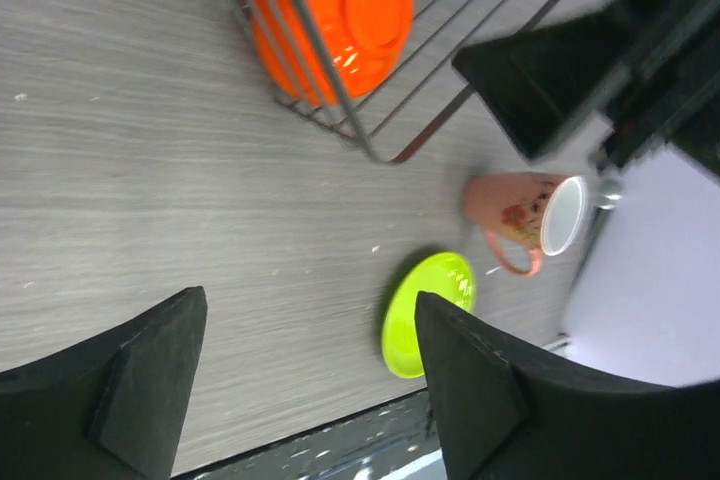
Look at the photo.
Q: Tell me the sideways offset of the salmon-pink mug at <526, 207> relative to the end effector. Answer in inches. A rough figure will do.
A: 8 inches to the right
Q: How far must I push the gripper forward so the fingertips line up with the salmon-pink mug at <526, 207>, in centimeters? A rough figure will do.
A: approx. 21 centimeters
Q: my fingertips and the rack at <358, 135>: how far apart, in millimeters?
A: approx. 118 millimeters
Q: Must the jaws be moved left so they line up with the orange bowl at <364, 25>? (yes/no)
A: no
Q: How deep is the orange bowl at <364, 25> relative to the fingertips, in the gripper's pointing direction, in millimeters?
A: approx. 174 millimeters
